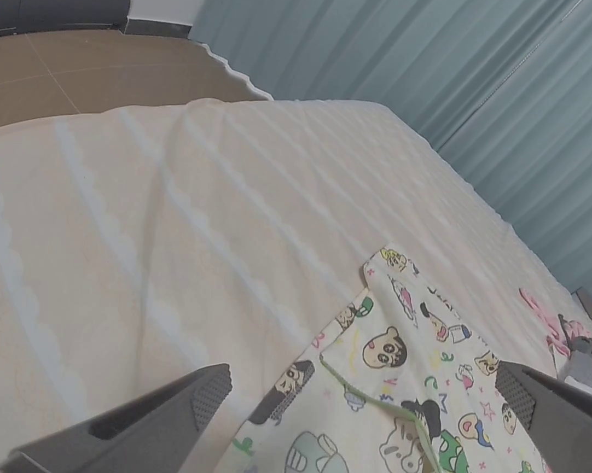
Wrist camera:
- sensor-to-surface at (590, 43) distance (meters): 0.647
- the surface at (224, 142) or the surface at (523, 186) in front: surface at (224, 142)
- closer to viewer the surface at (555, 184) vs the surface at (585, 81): surface at (585, 81)
